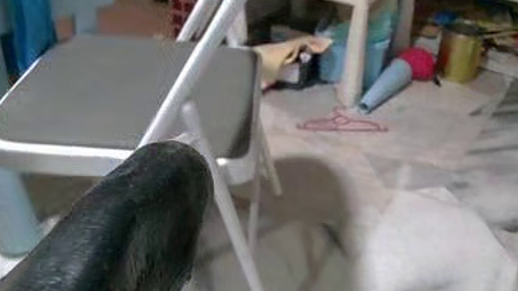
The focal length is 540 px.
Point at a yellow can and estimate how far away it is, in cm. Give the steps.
Location: (459, 51)
Edge pixels: (439, 49), (481, 55)
Size in pixels = sqrt((481 - 439)^2 + (55 - 49)^2) = 42 px
Physical size ≈ 14.0 cm
Depth = focal length * physical size / size in pixels = 540 * 14.0 / 42 = 180.0 cm
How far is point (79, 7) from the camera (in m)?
0.951
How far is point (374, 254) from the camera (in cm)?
112.3
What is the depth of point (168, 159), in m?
0.088
